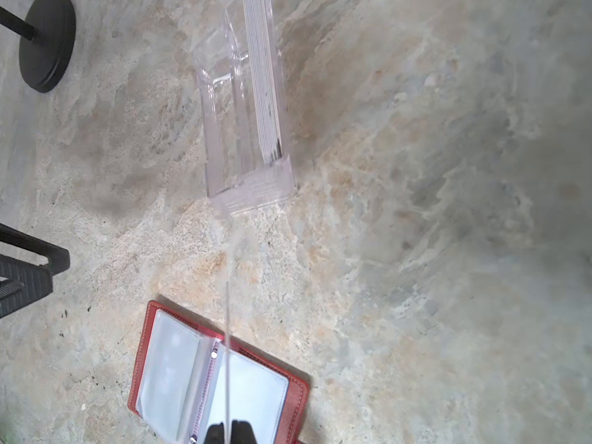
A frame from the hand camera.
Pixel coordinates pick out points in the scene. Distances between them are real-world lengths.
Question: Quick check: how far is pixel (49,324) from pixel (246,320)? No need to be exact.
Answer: 293 mm

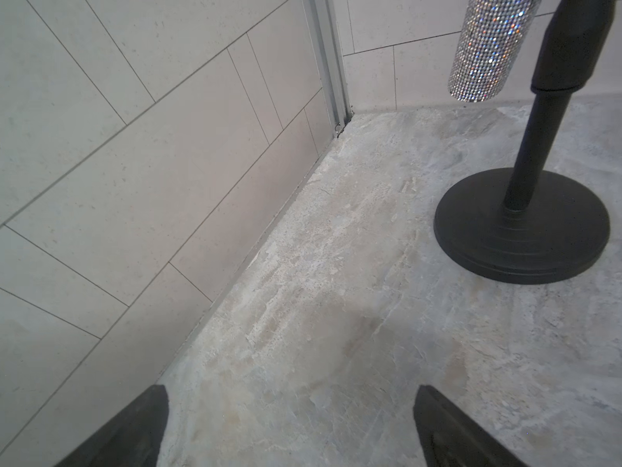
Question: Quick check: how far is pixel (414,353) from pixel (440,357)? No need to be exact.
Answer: 17 mm

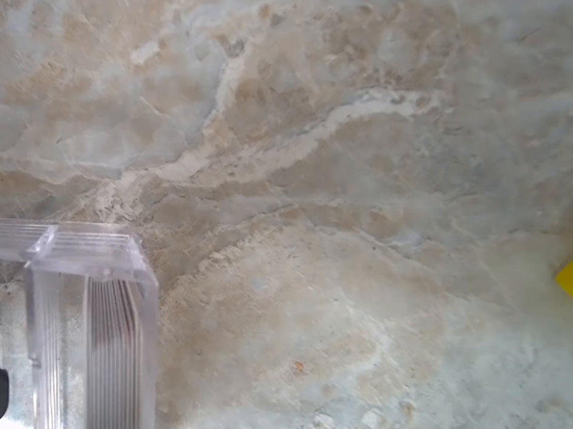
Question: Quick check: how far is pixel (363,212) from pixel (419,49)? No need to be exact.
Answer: 52 mm

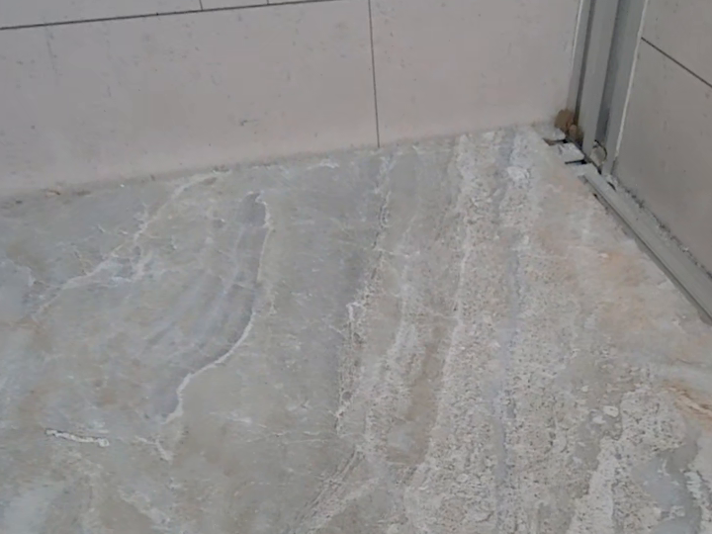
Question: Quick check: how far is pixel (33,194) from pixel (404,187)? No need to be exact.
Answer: 238 mm

